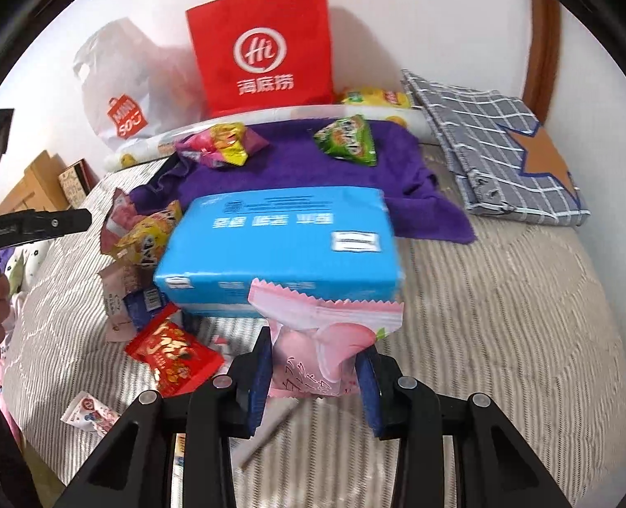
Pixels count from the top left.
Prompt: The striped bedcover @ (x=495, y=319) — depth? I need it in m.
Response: 0.163 metres.

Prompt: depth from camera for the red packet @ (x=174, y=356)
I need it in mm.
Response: 130 millimetres.

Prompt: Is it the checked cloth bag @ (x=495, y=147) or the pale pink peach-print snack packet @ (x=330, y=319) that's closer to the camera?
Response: The pale pink peach-print snack packet.

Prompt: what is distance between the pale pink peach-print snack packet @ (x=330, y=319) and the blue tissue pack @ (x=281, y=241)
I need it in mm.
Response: 64 millimetres.

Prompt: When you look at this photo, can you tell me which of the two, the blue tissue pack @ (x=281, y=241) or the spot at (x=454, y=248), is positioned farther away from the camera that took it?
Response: The spot at (x=454, y=248).

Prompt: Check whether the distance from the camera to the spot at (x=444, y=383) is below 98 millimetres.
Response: No.

